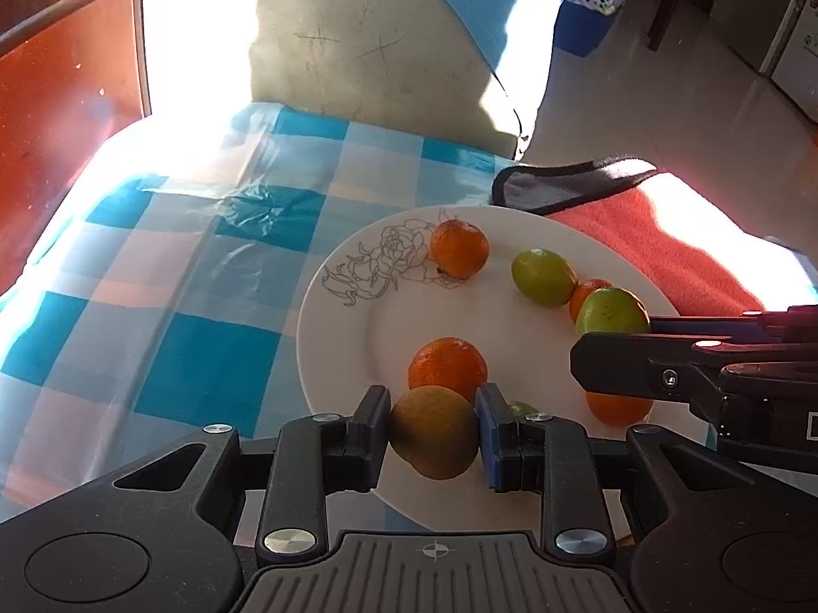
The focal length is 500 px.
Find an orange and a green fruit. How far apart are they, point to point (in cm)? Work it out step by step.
Orange: pixel (460, 247), depth: about 25.3 cm
Green fruit: pixel (542, 276), depth: about 25.0 cm
Gap in the image plane: about 4.5 cm
Depth gap = 25.3 - 25.0 = 0.3 cm
Distance = sqrt(gap in the image plane^2 + depth gap^2) = sqrt(4.5^2 + 0.3^2) = 4.5 cm
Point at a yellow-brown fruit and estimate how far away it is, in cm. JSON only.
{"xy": [434, 431], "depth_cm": 13.4}
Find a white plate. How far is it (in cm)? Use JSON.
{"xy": [383, 341], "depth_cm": 22.7}
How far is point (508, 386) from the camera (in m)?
0.223
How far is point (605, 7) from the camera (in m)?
1.405
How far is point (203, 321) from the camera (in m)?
0.219
